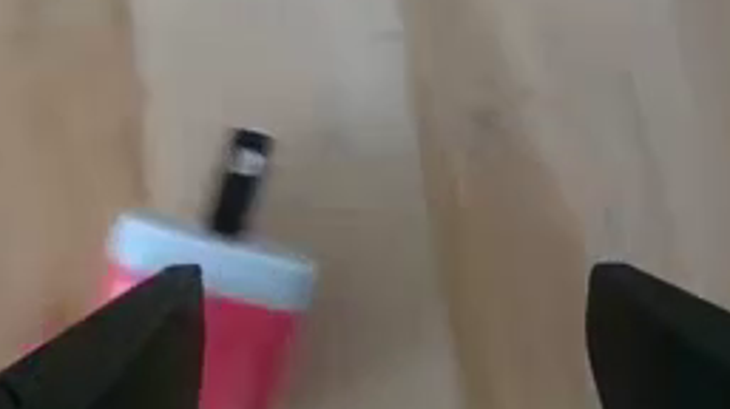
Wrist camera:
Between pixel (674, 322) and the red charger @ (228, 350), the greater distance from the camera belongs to the red charger @ (228, 350).
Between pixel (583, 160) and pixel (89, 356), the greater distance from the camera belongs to pixel (583, 160).
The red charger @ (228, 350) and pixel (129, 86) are 51 millimeters apart.
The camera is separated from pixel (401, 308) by 153 millimeters.
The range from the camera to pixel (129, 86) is 149 millimeters.
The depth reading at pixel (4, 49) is 147 millimeters.
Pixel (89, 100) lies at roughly 148 millimeters from the camera.
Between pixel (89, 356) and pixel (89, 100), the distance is 79 millimeters.
